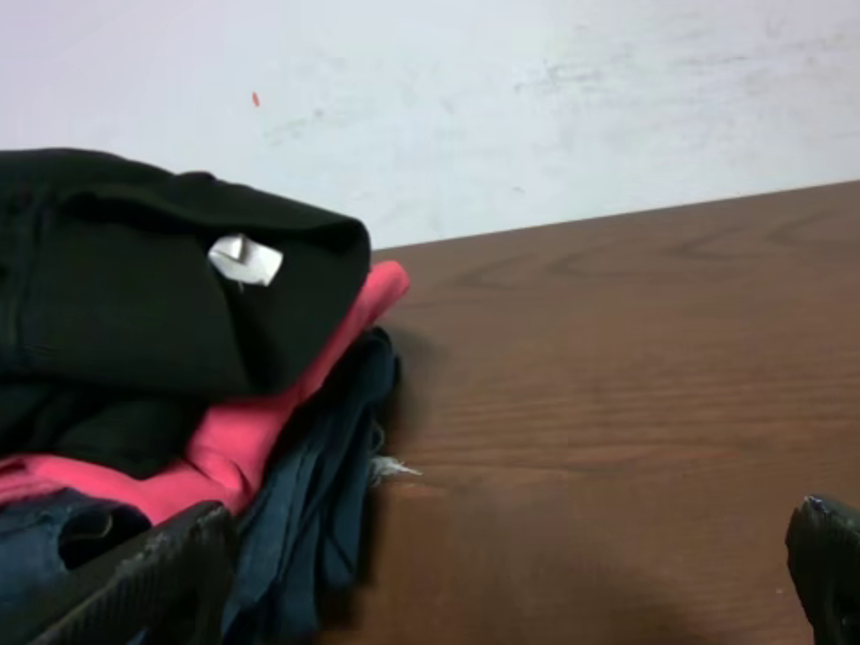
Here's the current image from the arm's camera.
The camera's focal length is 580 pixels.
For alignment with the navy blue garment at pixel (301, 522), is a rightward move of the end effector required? No
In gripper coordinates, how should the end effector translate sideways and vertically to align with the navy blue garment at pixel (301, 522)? 91 mm to the left, 113 mm down
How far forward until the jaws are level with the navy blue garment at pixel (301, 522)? 114 mm
